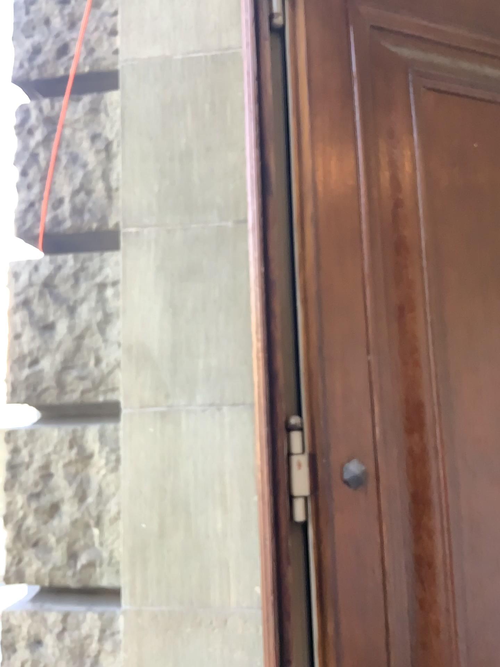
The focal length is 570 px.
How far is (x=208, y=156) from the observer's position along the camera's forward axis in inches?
62.9

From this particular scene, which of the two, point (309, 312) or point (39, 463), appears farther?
point (39, 463)

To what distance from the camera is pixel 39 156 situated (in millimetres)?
1756

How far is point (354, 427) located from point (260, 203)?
0.57 m

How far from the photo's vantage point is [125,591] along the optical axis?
1.48 metres

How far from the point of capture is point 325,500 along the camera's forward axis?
1.27 m

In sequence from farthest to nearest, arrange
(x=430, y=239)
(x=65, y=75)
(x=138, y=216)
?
1. (x=65, y=75)
2. (x=138, y=216)
3. (x=430, y=239)

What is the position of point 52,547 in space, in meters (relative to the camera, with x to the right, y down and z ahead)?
(-0.56, 0.62, 1.60)

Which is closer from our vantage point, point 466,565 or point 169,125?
point 466,565

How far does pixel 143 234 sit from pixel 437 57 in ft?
3.11

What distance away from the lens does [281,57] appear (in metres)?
1.42

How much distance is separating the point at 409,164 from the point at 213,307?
0.63 meters

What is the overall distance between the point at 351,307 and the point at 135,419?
65 cm

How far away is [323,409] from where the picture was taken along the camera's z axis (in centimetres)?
130

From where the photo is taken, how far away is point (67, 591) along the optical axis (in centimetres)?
162

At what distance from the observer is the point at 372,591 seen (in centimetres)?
127

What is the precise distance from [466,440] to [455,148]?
2.57 feet

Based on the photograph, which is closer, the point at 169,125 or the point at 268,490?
the point at 268,490

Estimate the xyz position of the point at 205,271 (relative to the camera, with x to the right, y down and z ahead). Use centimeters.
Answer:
(-12, -15, 156)

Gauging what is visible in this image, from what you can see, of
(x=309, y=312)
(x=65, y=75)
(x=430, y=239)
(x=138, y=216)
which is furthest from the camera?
(x=65, y=75)

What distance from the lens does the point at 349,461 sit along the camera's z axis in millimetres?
1292

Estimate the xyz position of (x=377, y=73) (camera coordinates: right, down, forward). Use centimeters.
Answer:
(34, -67, 149)

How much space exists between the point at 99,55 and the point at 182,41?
0.28 meters
